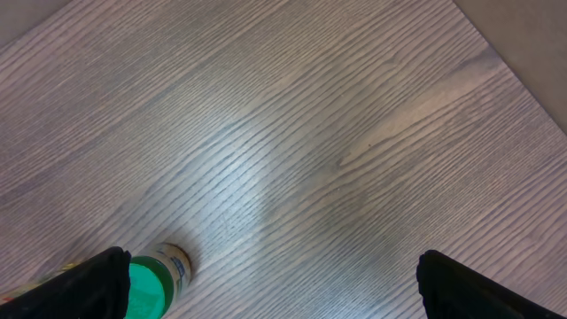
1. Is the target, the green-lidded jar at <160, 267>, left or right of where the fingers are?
In this image, the green-lidded jar at <160, 267> sits on the gripper's left.
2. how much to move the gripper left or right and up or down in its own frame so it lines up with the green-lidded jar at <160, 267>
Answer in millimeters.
The in-plane displacement from the gripper axis to the green-lidded jar at <160, 267> amounts to 117 millimeters left and 140 millimeters down.
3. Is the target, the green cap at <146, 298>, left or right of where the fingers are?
In this image, the green cap at <146, 298> sits on the gripper's left.
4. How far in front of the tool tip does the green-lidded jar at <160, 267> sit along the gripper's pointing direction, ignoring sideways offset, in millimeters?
To be level with the green-lidded jar at <160, 267>, the gripper must still advance 136 millimeters.
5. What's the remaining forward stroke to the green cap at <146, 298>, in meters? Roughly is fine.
Ignoring sideways offset, the green cap at <146, 298> is ahead of the fingertips along the tool axis by 0.11 meters.
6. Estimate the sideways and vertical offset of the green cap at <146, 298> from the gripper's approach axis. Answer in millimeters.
To line the gripper up with the green cap at <146, 298> in its own frame, it should move 124 millimeters left and 155 millimeters down.
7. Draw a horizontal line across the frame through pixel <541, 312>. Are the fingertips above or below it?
In the frame, the fingertips are above pixel <541, 312>.
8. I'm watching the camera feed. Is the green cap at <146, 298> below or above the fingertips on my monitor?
In the camera image, the green cap at <146, 298> is below the fingertips.
